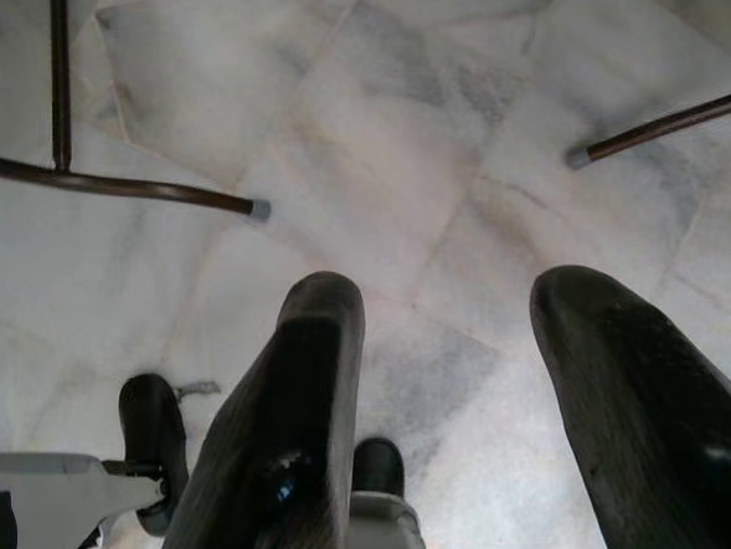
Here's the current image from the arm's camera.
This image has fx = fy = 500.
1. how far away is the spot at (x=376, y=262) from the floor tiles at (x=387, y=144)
About 16.4 centimetres.
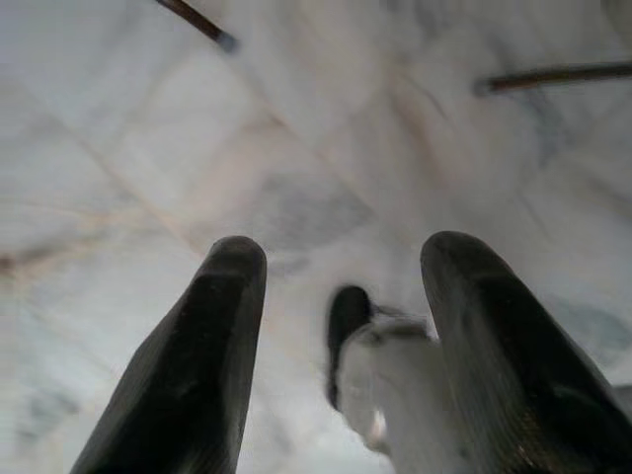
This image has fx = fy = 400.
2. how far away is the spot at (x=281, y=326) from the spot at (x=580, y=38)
About 83.3 centimetres.
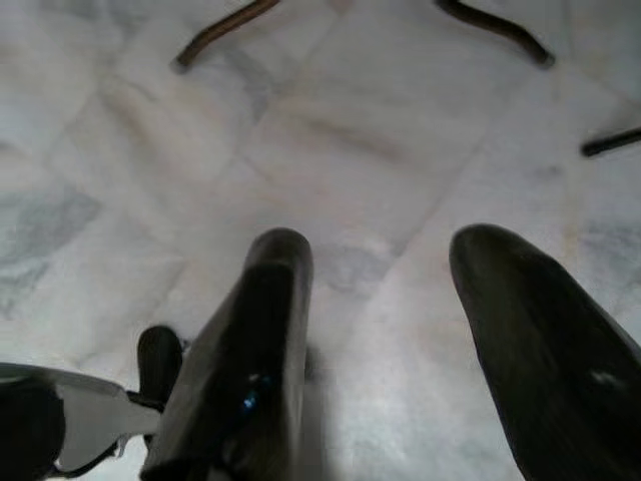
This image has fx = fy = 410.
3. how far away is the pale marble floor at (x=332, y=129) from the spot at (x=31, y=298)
About 57.3 centimetres.
